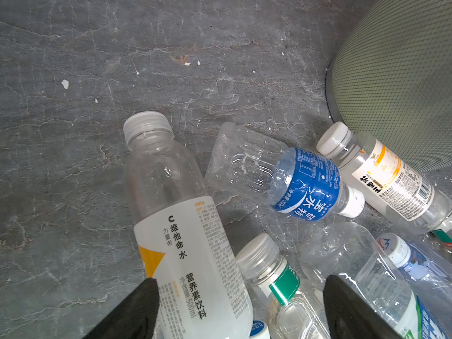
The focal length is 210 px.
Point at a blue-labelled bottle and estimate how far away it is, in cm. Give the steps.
Position in the image: (286, 177)
Opposite edges: (276, 210), (298, 148)
Apparent span = sqrt((298 - 276)^2 + (210 - 148)^2) = 66 px
Real span: about 6.0 cm
Distance = focal length * real span / apparent span = 210 * 6.0 / 66 = 19.1 cm
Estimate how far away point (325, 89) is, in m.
0.30
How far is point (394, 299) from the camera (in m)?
0.17
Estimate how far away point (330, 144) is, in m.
0.23
